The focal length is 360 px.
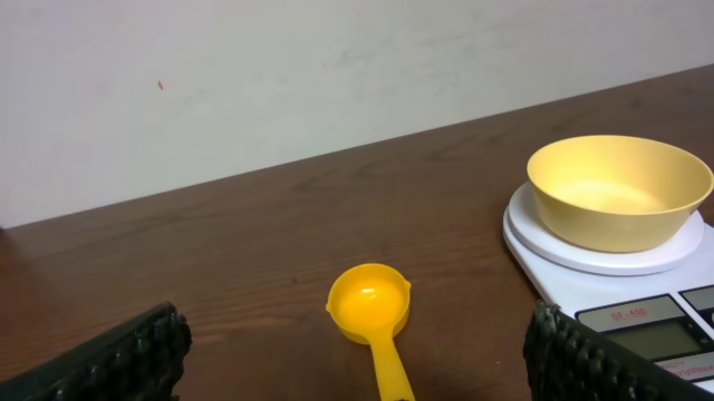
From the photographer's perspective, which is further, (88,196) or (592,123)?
(88,196)

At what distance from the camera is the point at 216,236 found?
0.462 metres

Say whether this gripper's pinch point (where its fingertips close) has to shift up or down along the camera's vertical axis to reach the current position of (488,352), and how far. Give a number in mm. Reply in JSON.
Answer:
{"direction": "down", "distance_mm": 75}

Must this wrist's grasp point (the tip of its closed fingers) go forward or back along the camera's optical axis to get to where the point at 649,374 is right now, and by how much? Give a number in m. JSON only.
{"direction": "back", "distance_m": 0.033}

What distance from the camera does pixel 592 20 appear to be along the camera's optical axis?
573 mm

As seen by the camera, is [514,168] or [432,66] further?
[432,66]

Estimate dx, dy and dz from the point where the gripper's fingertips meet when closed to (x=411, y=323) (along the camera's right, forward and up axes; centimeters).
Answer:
(4.3, 19.8, -6.6)

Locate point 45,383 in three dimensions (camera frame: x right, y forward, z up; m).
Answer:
(-0.052, 0.060, -0.030)

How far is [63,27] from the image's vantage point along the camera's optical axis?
474mm

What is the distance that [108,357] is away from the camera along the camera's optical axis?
0.231 ft

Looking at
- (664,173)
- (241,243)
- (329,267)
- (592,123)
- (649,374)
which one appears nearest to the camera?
(649,374)

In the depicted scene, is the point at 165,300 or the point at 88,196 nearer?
the point at 165,300

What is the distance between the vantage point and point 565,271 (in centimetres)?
27.8

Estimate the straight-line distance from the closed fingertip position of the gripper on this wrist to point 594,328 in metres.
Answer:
0.217

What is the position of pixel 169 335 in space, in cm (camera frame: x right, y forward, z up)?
(-4.7, 8.8, -3.3)

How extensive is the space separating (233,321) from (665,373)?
32.8 centimetres

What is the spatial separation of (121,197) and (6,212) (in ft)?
0.592

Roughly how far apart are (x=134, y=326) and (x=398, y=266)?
288mm

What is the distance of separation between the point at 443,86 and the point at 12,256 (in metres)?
0.697

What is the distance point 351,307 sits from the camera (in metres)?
0.304

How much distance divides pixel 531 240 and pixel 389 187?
0.214m

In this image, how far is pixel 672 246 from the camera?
25.9 cm

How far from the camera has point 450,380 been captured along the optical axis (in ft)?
0.811

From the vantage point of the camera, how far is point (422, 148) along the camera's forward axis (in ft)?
1.847

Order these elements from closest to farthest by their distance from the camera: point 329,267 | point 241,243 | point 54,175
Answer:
1. point 329,267
2. point 241,243
3. point 54,175

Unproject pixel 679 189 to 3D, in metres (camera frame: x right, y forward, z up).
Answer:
(0.241, 0.270, 0.008)

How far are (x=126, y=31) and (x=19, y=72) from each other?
0.160 metres
